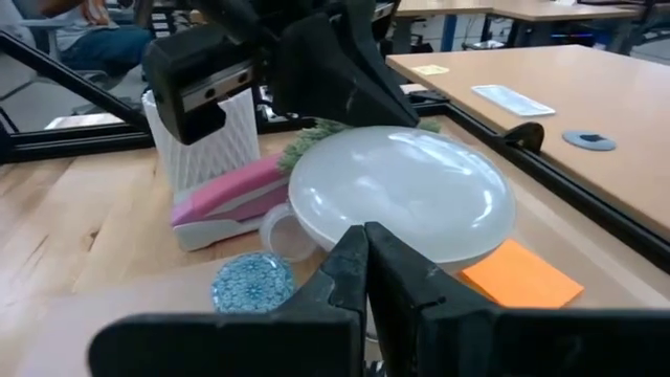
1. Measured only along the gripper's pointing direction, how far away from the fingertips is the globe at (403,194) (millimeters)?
31
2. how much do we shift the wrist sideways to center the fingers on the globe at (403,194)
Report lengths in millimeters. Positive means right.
17
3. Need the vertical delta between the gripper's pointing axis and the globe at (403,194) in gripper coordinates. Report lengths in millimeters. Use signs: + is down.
-4
